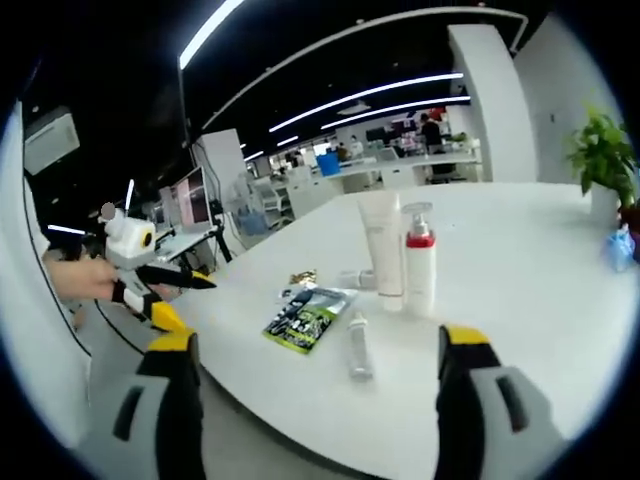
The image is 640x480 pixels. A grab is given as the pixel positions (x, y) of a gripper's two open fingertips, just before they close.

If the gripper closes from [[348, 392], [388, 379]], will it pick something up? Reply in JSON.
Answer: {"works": false, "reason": "slips"}

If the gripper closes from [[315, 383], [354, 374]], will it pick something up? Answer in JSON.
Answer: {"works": false, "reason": "finger_hits_object"}

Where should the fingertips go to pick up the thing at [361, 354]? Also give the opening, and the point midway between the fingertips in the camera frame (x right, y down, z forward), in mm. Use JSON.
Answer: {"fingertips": [[346, 355], [377, 350]], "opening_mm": 42, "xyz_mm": [59, 152, 245]}

